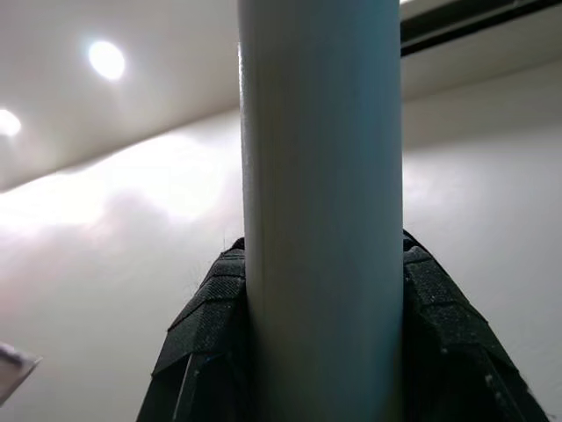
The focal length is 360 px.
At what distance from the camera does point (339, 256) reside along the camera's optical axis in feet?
0.20

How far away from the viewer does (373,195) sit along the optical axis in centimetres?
6.1

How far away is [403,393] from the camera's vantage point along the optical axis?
6.7 cm

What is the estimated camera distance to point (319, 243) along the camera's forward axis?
0.198 ft

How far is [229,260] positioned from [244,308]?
0.48 inches

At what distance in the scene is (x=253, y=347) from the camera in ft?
0.22

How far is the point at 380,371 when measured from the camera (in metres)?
0.06

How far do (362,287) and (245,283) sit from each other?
0.02m

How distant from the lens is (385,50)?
6.2cm

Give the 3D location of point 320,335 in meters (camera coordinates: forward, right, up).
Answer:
(0.061, 0.007, -0.022)

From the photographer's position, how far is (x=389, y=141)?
0.06m

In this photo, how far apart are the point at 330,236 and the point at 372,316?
1.6 cm

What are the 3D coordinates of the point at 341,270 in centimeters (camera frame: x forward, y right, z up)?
(6.0, 1.0, -1.1)

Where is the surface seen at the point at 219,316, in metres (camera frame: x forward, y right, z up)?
(0.062, -0.011, -0.019)

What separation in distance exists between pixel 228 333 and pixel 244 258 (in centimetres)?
2.0

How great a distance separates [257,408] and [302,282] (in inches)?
1.09

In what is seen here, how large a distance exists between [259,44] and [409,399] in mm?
70

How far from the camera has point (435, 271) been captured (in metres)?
0.07
